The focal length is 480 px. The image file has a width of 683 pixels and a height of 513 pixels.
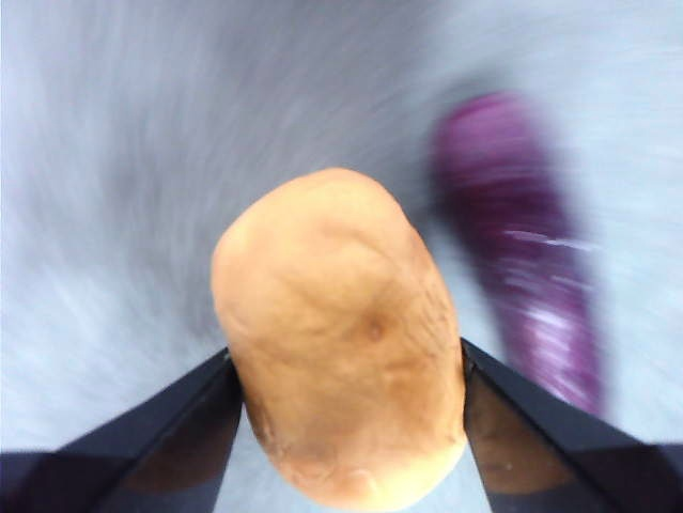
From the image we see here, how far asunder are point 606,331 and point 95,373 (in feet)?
0.669

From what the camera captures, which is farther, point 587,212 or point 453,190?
point 587,212

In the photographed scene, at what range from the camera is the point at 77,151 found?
0.161 metres

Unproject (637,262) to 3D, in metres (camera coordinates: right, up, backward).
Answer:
(0.128, -0.003, -0.209)

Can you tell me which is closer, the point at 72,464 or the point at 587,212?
the point at 72,464

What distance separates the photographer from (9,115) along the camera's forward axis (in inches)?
6.11

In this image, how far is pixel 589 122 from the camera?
0.197 meters

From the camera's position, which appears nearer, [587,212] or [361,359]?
[361,359]

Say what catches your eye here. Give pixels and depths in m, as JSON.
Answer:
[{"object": "potato", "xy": [342, 342], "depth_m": 0.100}]

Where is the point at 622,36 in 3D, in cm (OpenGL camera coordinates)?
(11.4, 8.9, -19.5)

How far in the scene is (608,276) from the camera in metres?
0.207

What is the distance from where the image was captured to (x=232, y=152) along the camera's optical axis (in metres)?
0.171

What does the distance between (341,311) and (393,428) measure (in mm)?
29

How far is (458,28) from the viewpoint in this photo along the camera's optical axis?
0.593 ft

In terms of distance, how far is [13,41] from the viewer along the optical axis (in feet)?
0.498

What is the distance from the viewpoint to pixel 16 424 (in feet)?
0.549

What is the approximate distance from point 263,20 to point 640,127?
158mm

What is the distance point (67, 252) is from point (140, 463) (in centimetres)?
10.4
